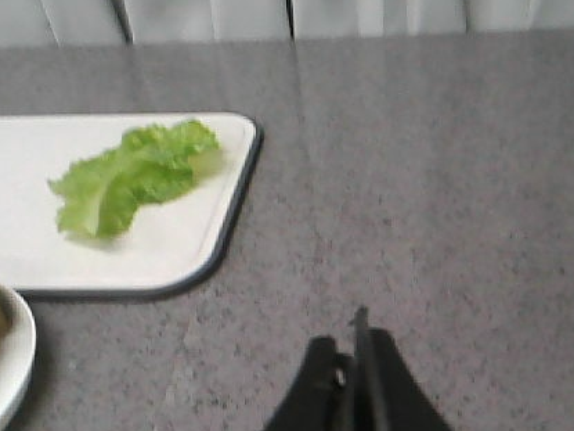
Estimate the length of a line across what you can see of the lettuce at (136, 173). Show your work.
Real size ≈ 13.9 cm
Endpoints: (56, 225), (209, 128)
Apparent size = sqrt((209 - 56)^2 + (225 - 128)^2) = 181 px
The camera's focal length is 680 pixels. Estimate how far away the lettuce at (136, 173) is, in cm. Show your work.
Distance from the camera = focal length * real size / apparent size = 680 * 13.9 / 181 = 52.2 cm
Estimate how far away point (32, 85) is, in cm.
72.3
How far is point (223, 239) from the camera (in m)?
0.480
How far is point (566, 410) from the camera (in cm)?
35.9
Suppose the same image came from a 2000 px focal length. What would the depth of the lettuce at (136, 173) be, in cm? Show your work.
Distance from the camera = focal length * real size / apparent size = 2000 * 13.9 / 181 = 153.6 cm
